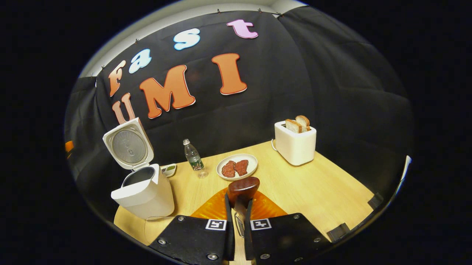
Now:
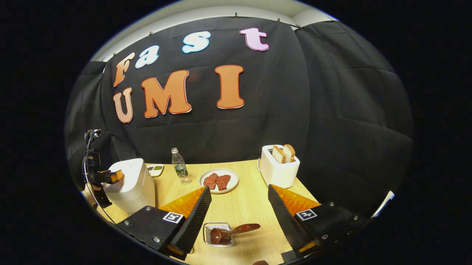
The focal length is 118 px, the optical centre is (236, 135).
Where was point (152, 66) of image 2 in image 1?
[147, 68]
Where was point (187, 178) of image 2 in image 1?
[204, 171]
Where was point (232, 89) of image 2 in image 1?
[233, 75]
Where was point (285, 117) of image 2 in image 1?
[289, 95]
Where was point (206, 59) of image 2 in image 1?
[201, 52]
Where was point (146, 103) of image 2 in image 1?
[148, 104]
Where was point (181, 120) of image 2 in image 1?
[187, 114]
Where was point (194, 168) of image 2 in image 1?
[208, 160]
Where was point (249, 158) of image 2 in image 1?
[263, 141]
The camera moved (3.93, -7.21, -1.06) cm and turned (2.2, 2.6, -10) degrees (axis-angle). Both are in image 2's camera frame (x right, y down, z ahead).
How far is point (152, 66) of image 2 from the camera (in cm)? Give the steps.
Same point in image 1: (147, 68)
Lens distortion: too large to triangulate
Depth ~ 52.2 cm
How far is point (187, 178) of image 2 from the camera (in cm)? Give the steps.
Same point in image 1: (204, 171)
Lens distortion: too large to triangulate
Depth ~ 55.8 cm
